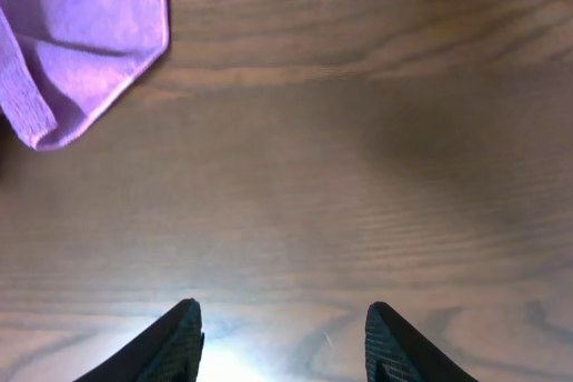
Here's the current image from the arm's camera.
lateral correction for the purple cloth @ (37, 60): left
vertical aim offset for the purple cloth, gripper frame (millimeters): up: 53
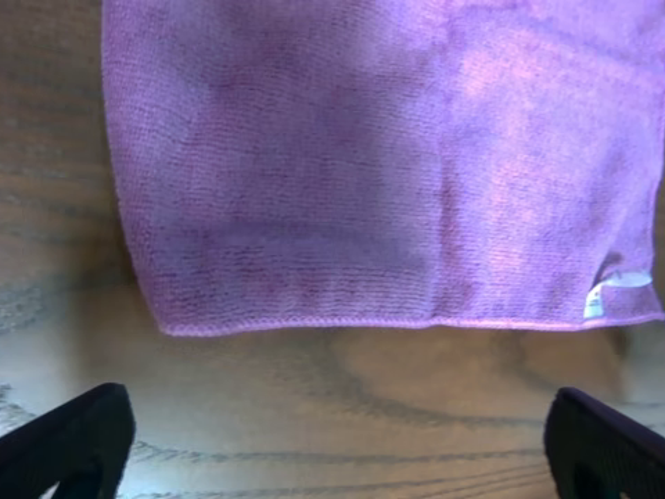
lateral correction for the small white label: right
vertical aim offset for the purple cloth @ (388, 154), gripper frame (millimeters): up: 28
